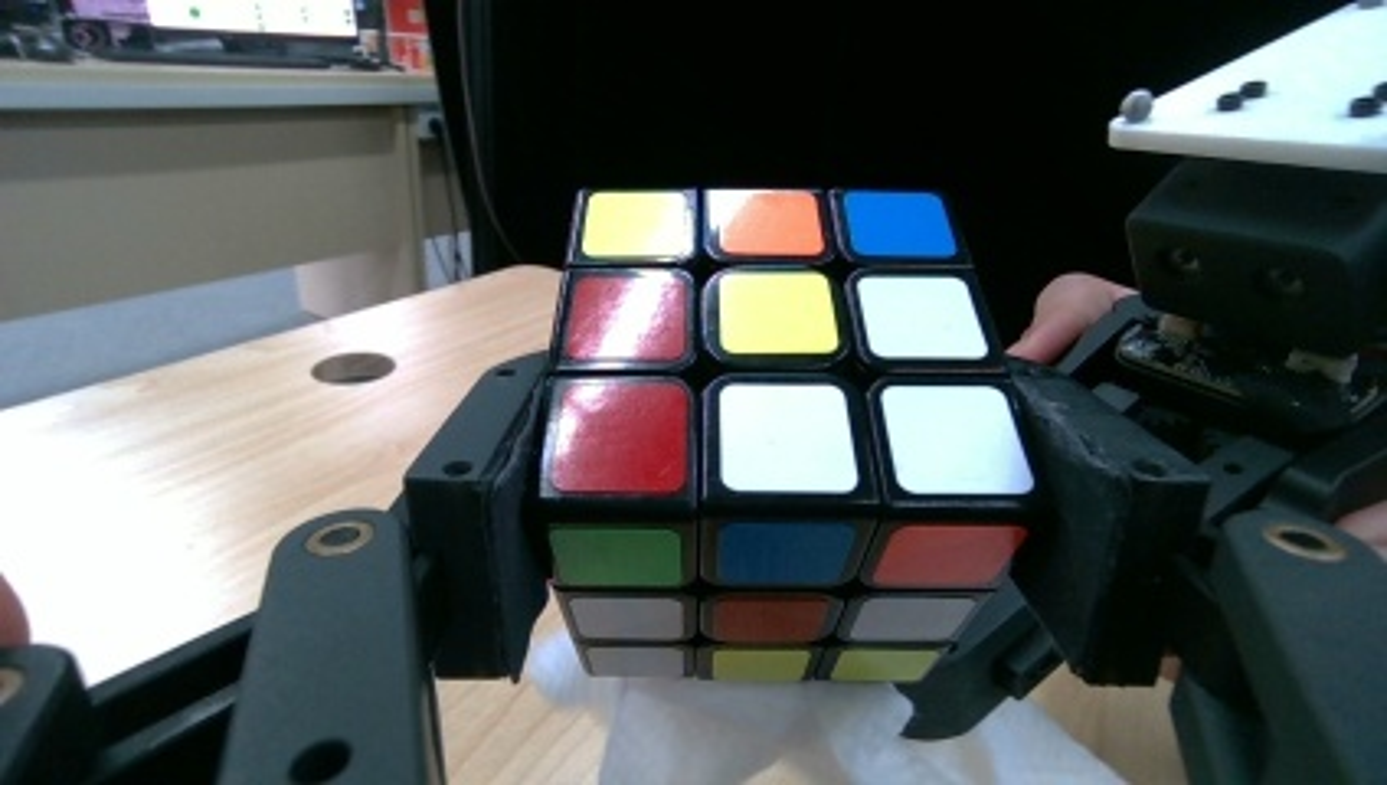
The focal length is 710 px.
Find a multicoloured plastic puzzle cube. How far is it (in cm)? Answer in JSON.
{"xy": [786, 482], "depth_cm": 7.9}
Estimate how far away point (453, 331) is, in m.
0.52
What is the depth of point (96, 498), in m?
0.31
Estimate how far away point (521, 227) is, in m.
1.45
